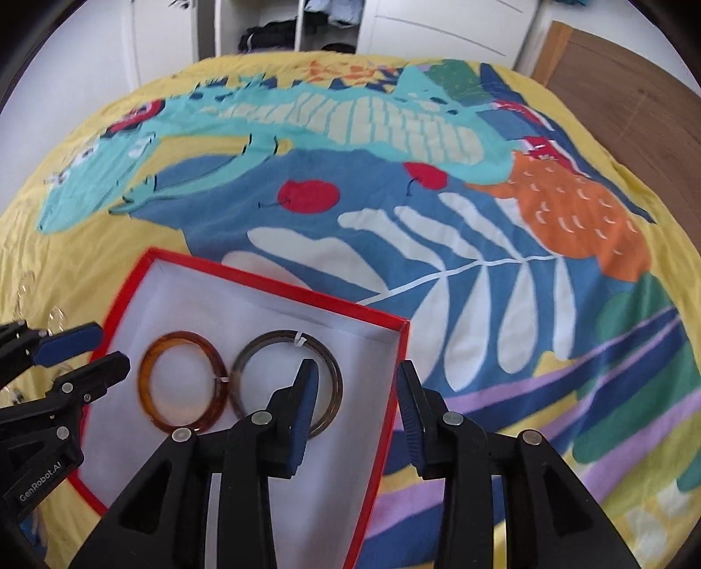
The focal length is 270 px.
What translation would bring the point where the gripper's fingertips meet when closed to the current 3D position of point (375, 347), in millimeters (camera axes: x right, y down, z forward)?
(12, -3, 52)

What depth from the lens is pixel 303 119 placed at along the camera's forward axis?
0.327 m

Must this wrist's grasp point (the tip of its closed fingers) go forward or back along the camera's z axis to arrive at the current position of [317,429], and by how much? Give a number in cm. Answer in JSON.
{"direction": "forward", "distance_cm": 2.3}

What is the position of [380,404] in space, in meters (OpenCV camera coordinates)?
(0.016, 0.068, 0.164)

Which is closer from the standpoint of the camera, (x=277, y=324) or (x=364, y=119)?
(x=277, y=324)

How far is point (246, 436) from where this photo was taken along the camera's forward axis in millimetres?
66

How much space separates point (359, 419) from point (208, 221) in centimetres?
21.4

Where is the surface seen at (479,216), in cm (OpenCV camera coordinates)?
(13.4, -9.0, 26.5)

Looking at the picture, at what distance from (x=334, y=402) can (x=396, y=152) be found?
292 millimetres

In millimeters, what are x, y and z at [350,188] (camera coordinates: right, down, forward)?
(-6, -112, 259)

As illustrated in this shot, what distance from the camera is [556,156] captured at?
0.315m

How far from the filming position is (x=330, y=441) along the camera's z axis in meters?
0.153

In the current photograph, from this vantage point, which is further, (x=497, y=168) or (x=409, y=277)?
(x=497, y=168)

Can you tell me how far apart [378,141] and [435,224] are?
154 millimetres

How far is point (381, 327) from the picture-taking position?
17.0 centimetres

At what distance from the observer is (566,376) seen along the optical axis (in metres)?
0.176

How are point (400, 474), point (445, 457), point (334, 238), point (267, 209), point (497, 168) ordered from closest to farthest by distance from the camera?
point (445, 457) → point (400, 474) → point (334, 238) → point (267, 209) → point (497, 168)

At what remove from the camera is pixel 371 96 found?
1.336ft

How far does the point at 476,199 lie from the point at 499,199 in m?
0.038

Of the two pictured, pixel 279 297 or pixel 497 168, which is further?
pixel 497 168

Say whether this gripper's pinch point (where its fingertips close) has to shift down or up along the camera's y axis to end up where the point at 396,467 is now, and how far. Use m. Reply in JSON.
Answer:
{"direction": "down", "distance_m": 0.070}

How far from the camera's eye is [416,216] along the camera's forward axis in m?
0.251

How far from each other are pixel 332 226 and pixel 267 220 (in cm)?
6.1

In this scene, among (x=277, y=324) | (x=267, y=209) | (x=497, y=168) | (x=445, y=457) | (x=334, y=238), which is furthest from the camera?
(x=497, y=168)

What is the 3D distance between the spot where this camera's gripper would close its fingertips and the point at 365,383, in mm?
46

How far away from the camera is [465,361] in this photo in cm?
18.3

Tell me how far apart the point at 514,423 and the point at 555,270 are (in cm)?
16.6
